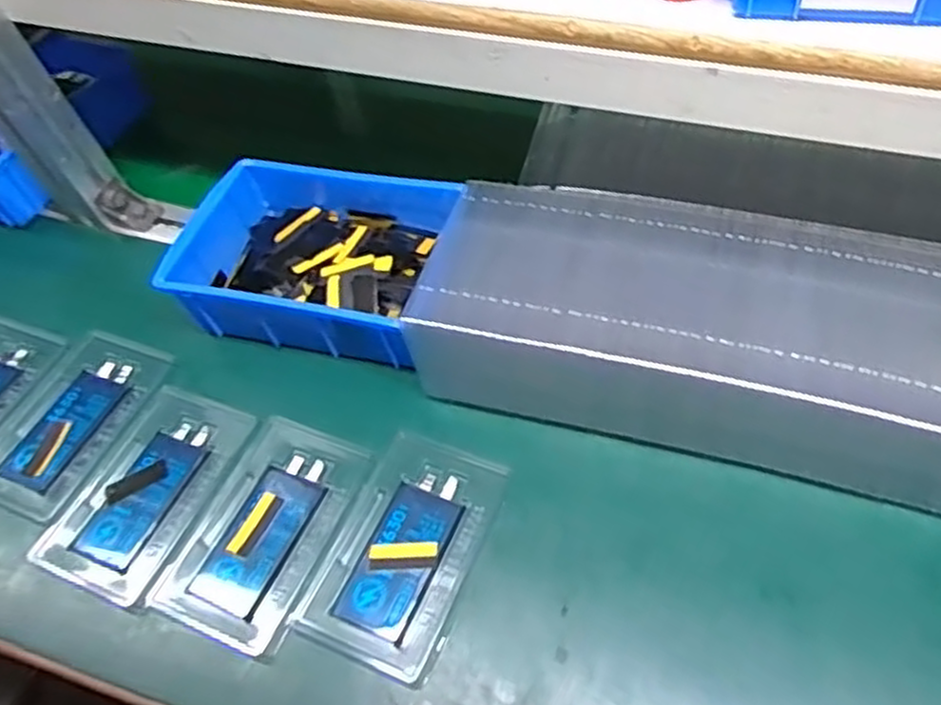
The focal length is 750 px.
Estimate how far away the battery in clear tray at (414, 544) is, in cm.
45.4
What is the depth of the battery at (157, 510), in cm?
48.7
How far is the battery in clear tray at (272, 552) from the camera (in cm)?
46.5
